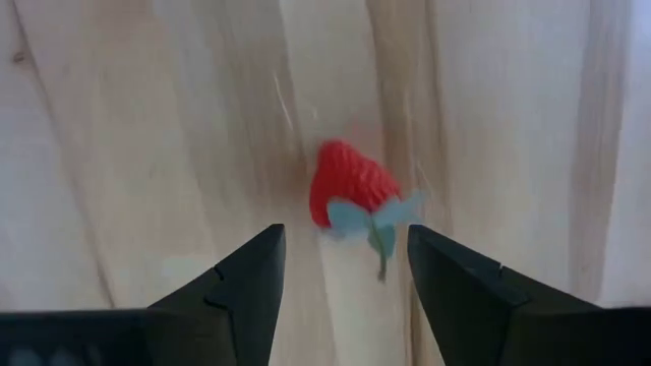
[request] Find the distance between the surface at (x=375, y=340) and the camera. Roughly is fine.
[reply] 155 mm, roughly.
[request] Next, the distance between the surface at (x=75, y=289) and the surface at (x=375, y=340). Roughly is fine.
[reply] The distance is about 133 mm.
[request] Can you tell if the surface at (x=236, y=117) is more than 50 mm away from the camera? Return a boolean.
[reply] True
